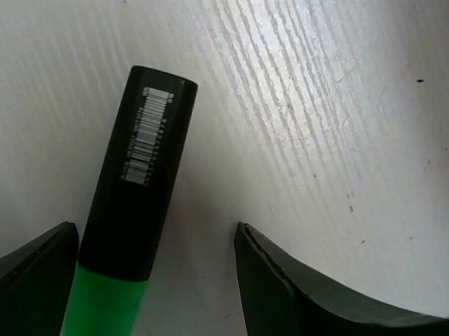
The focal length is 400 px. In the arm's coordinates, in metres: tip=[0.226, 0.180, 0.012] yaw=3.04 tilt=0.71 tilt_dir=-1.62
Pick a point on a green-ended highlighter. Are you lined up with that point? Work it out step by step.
Green-ended highlighter: pixel (133, 205)
Going straight down, the gripper lands at: (155, 232)
Gap right in the image ≈ -0.006 m
Gap up in the image ≈ 0.012 m
Image right, in the arm's axes = (cos(yaw), sin(yaw)) = (cos(3.04), sin(3.04)) = (-0.995, 0.101)
Image up, in the arm's axes = (-sin(yaw), cos(yaw)) = (-0.101, -0.995)
Move = gap right · image right + gap up · image up = -0.006 · (-0.995, 0.101) + 0.012 · (-0.101, -0.995) = (0.005, -0.013) m
New position = tip + move = (0.226, 0.180) + (0.005, -0.013) = (0.231, 0.167) m
Length of the move = √(0.005² + (-0.013)²) = 0.014 m
Lined up (within 0.02 m)? 0.014 < 0.02, so yes
